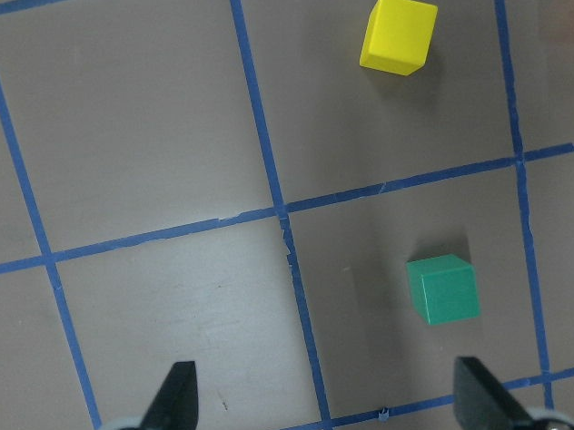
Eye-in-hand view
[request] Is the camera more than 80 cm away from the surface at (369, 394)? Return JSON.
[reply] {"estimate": false}
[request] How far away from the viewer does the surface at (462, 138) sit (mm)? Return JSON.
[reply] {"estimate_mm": 410}
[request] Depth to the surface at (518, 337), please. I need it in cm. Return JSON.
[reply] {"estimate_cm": 44.0}
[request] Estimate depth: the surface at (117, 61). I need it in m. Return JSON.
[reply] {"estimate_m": 0.397}
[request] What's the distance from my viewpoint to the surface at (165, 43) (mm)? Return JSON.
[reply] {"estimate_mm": 395}
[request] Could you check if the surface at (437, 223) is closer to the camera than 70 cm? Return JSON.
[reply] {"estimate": true}
